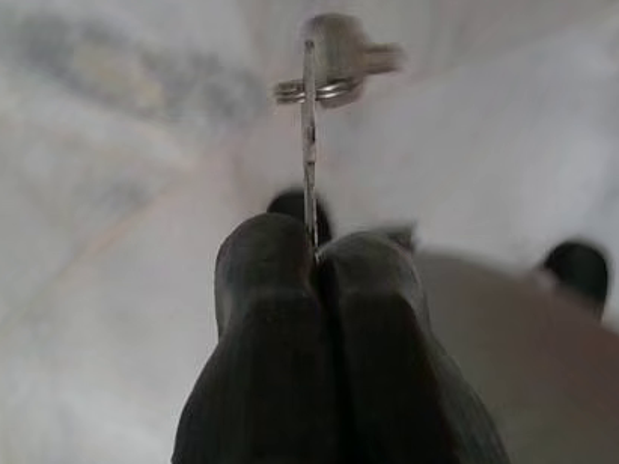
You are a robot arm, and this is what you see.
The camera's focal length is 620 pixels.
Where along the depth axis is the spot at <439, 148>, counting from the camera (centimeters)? 61.0 centimeters.
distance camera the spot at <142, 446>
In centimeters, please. 62.1 centimeters, roughly.
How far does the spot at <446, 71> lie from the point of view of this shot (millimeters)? Its depth is about 605 millimeters.
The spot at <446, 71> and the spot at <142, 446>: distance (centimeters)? About 48.5 centimeters, straight-line.
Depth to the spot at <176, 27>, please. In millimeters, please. The depth is 588 millimeters.
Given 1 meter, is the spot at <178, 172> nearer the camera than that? Yes.
